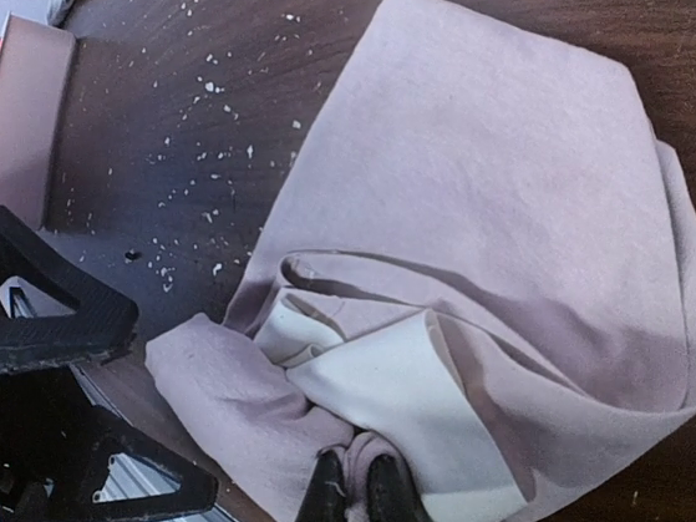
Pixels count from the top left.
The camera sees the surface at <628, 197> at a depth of 66 millimeters.
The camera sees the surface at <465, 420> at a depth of 81 millimeters.
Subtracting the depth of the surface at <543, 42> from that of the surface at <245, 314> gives 54 millimeters.
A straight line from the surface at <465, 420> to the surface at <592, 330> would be 31 millimeters long.
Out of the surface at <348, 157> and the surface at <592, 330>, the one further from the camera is the surface at <348, 157>.
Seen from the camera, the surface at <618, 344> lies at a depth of 69 millimeters.
